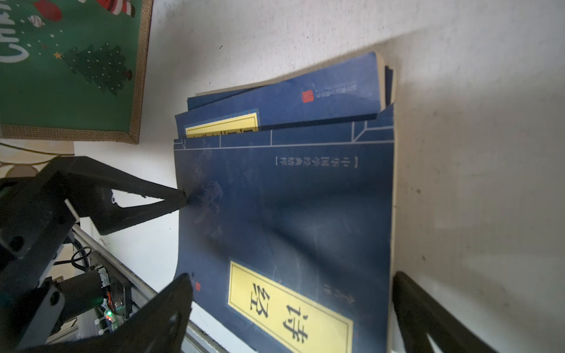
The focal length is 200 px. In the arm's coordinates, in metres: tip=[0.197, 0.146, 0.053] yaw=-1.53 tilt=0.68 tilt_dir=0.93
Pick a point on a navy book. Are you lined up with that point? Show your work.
Navy book: pixel (285, 219)
Going straight down, the gripper lands at: (311, 263)
Gap right in the image ≈ -0.018 m
Gap up in the image ≈ 0.021 m
Image right, in the arm's axes = (cos(yaw), sin(yaw)) = (cos(-1.53), sin(-1.53)) = (0.041, -0.999)
Image up, in the arm's axes = (-sin(yaw), cos(yaw)) = (0.999, 0.041)
Move = gap right * image right + gap up * image up = -0.018 * (0.041, -0.999) + 0.021 * (0.999, 0.041) = (0.020, 0.019) m
Target = tip + move = (0.197, 0.146) + (0.020, 0.019) = (0.217, 0.165) m
Length of the move = sqrt(0.020^2 + 0.019^2) = 0.028 m
Lined up (within 0.02 m)? 0.028 >= 0.02, so no
